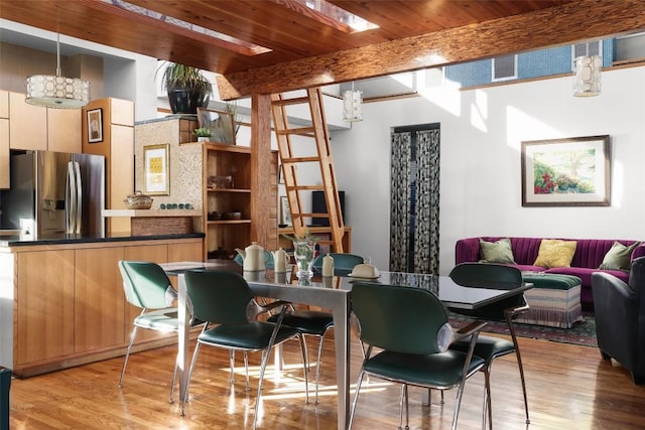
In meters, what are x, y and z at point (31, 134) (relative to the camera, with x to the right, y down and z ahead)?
(-3.43, -0.95, 7.03)

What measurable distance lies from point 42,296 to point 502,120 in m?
7.03

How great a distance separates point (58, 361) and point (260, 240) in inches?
78.1

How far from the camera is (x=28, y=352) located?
421 cm

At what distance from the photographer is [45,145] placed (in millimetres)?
7242

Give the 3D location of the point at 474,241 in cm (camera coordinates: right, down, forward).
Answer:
(220, 38, 864)

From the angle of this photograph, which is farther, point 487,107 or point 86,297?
point 487,107

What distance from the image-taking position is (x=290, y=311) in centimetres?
432

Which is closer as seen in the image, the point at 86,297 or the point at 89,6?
the point at 89,6

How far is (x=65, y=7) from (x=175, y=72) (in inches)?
82.1

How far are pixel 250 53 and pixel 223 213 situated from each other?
5.75ft

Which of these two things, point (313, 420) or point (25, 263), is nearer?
point (313, 420)

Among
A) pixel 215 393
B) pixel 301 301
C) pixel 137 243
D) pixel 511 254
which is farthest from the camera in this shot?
pixel 511 254

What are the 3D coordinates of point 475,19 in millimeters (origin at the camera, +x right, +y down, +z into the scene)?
(1028, -1317, 4012)

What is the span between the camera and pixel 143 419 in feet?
11.2

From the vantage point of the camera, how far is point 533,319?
6379 millimetres

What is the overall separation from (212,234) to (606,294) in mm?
3662

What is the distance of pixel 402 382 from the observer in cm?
271

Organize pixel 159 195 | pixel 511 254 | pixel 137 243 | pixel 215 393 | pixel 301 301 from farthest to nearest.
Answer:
pixel 511 254, pixel 159 195, pixel 137 243, pixel 215 393, pixel 301 301

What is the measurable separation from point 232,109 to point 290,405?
11.5 feet

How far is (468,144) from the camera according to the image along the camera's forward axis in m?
9.43

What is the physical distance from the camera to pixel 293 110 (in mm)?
9656

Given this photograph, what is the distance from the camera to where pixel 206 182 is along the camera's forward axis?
566 cm
